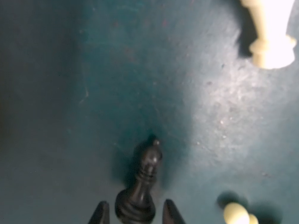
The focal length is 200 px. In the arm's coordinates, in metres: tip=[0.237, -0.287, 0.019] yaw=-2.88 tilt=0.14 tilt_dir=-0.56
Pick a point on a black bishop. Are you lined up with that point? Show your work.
Black bishop: pixel (146, 167)
Where the gripper would land: (136, 215)
Error right in the image ≈ 0.004 m
Error up in the image ≈ 0.024 m
Image right, in the arm's axes = (cos(yaw), sin(yaw)) = (cos(-2.88), sin(-2.88)) = (-0.966, -0.259)
Image up, in the arm's axes = (-sin(yaw), cos(yaw)) = (0.259, -0.966)
Move = error right × image right + error up × image up = 0.004 × (-0.966, -0.259) + 0.024 × (0.259, -0.966) = (0.002, -0.024) m
Goal = tip + move = (0.237, -0.287) + (0.002, -0.024) = (0.239, -0.311) m
Length of the move = √(0.002² + (-0.024)²) = 0.024 m
Lined up (within 0.02 m)? 0.024 ≥ 0.02, so no
